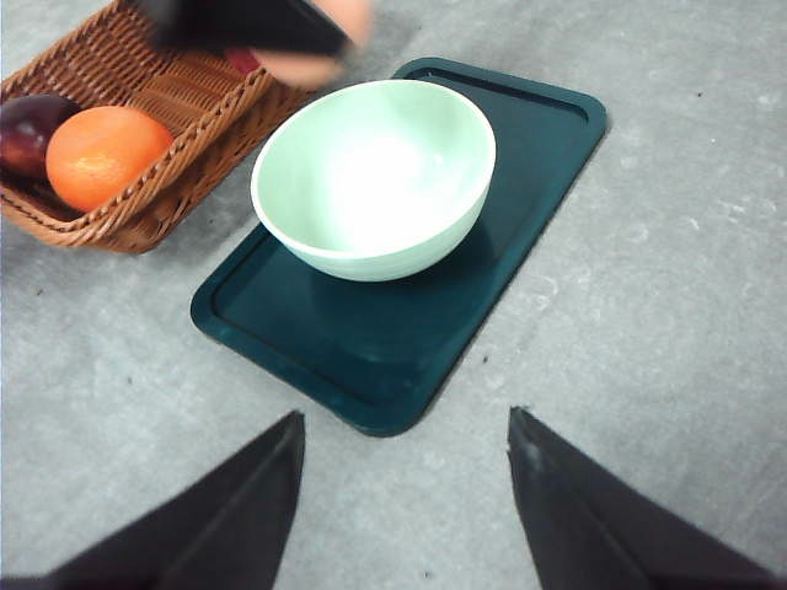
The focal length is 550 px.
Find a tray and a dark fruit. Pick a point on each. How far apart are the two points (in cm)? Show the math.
Tray: pixel (370, 349), depth ~ 30.4 cm
Dark fruit: pixel (31, 117), depth ~ 36.3 cm
Difference across the image ~ 26.8 cm
Depth difference = 36.3 - 30.4 = 5.9 cm
Distance = sqrt(difference across the image**2 + depth difference**2) = sqrt(26.8**2 + 5.9**2) = 27.4 cm
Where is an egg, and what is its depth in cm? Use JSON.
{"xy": [321, 68], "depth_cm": 26.5}
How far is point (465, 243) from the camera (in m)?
0.33
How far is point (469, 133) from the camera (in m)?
0.31
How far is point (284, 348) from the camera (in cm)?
31.4
